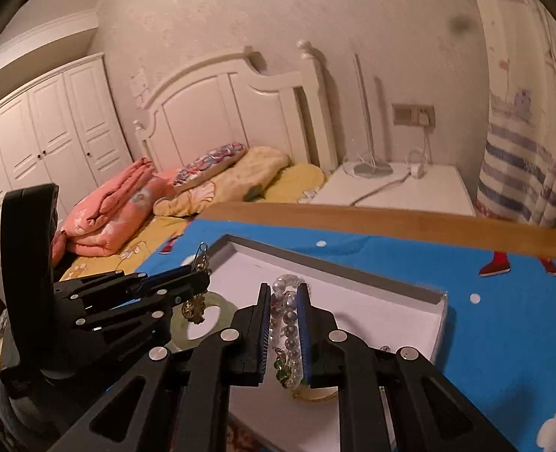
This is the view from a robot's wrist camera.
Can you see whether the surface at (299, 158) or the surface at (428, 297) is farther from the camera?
surface at (299, 158)

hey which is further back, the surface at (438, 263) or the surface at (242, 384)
surface at (438, 263)

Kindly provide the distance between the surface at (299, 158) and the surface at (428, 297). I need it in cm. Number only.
95.8

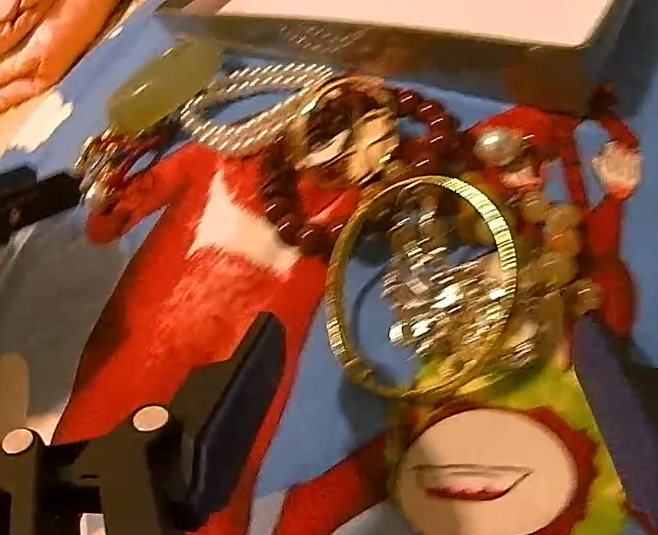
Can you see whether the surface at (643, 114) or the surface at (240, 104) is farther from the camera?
surface at (240, 104)

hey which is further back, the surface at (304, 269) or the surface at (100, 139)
surface at (100, 139)

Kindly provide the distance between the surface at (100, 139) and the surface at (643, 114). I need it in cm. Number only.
27.2

